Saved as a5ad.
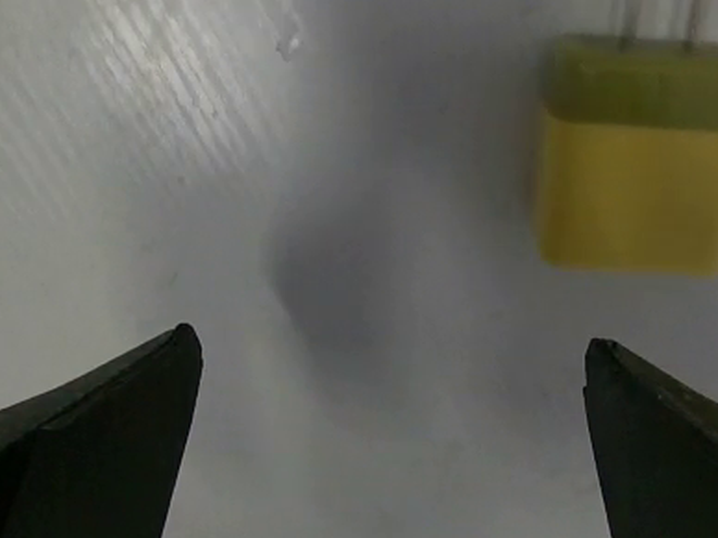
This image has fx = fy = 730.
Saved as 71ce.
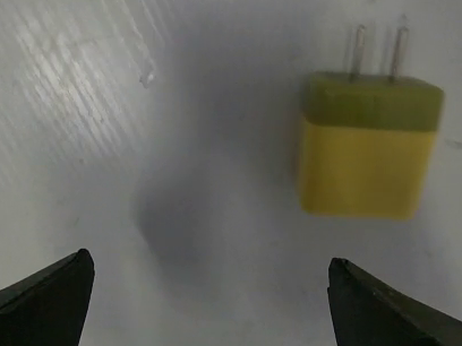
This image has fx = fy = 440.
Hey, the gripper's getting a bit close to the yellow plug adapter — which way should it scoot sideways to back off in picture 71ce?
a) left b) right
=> a)
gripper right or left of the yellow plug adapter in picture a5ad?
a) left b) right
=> a)
